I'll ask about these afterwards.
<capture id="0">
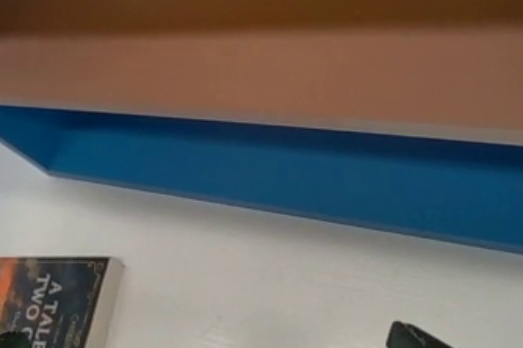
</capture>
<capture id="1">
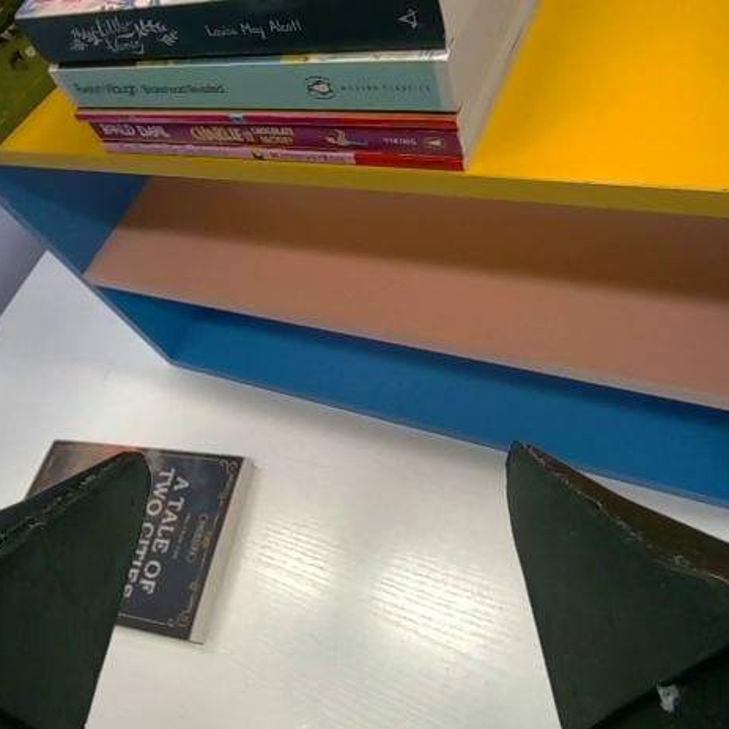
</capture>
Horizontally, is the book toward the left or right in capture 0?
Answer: Left
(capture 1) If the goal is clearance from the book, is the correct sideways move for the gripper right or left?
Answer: Right
